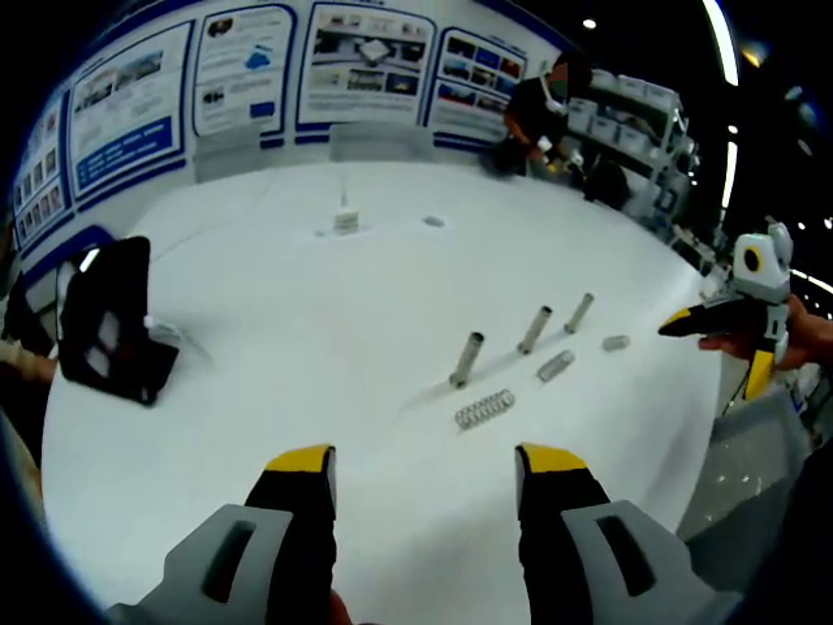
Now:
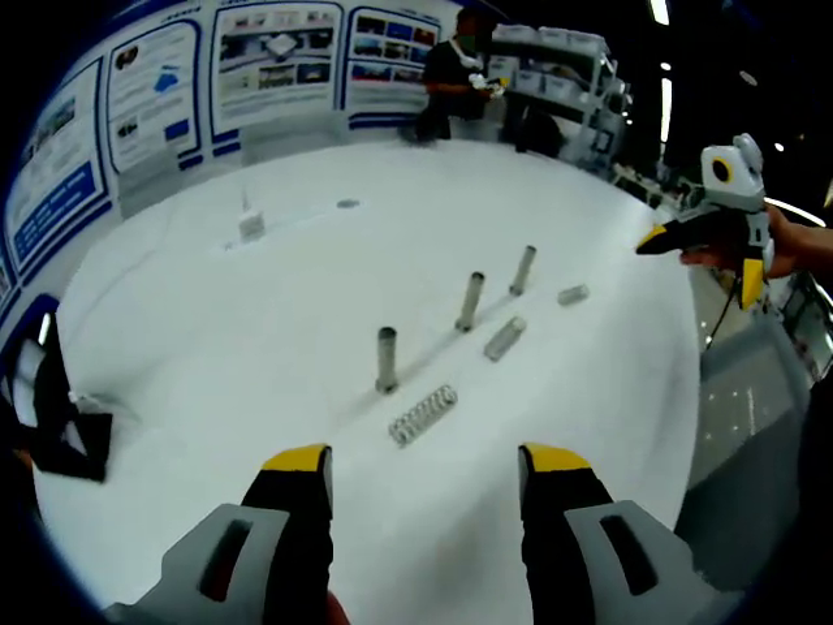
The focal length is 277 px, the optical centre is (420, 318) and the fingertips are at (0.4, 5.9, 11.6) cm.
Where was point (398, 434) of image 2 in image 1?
[464, 419]
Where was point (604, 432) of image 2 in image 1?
[618, 468]
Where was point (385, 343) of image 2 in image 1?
[474, 343]
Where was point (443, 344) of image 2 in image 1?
[506, 359]
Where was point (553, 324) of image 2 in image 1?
[595, 364]
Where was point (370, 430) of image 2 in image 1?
[436, 415]
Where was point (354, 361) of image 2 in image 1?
[428, 360]
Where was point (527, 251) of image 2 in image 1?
[586, 298]
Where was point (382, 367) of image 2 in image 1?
[461, 364]
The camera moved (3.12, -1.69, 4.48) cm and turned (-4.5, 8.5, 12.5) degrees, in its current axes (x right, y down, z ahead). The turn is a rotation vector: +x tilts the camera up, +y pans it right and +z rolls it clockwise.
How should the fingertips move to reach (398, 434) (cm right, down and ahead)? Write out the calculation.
Same point in image 1: (464, 419)
Lens distortion: small
Corrected for the turn = (464, 419) rotated by (4.5, -8.5, -12.5) degrees = (440, 387)
Parallax in y = 387 − 434 = -47 px
Pixels from centre = 387 − 318 = 69 px
Depth = (focal length × move down − pixels from centre × move ahead) / parallax = (277 × (-1.69) − 69 × 4.48) / (-47) = (-468.13 − 309.12) / (-47) = -777.25 / (-47) = 16.5 cm
Right of the camera ≈ -1.4 cm
Down from the camera ≈ 7.3 cm
Offset = (right, down, depth) − fingertips = (-1.4, 7.3, 16.5) − (0.4, 5.9, 11.6) = (-1.8, 1.4, 4.9) cm
Between the fingers? no
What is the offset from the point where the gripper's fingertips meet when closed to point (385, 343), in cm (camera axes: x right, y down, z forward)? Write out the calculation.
Same point in image 1: (474, 343)
Lens distortion: small
Corrected for the turn = (474, 343) rotated by (4.5, -8.5, -12.5) degrees = (434, 313)
Parallax in x = 434 − 385 = 49 px
Pixels from centre = 434 − 420 = 14 px
Depth = (focal length × move right − pixels from centre × move ahead) / parallax = (277 × 3.12 − 14 × 4.48) / 49 = (864.24 − 62.72) / 49 = 801.52 / 49 = 16.4 cm
Right of the camera = (x − centre x) × depth / focal length = (385 − 420) × 16.4 / 277 = -2.1 cm
Down from the camera = (y − centre y) × depth / focal length = (343 − 318) × 16.4 / 277 = 1.5 cm
Offset = (right, down, depth) − fingertips = (-2.1, 1.5, 16.4) − (0.4, 5.9, 11.6) = (-2.5, -4.4, 4.8) cm
Between the fingers? no
